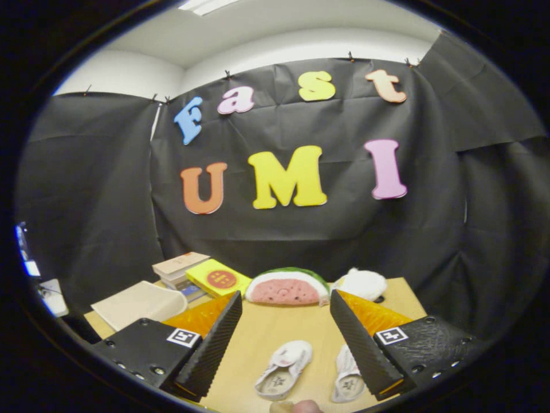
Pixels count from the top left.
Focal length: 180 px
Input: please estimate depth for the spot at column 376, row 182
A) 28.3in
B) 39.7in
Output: A)
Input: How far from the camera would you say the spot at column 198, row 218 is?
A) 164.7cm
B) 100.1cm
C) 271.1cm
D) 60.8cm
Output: B)
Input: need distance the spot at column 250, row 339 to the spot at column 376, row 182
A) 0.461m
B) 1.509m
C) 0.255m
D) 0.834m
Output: D)
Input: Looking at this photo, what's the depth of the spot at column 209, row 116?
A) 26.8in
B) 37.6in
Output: B)
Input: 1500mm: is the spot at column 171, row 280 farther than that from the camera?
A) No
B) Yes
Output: A)
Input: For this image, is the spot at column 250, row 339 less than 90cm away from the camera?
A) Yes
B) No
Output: A)
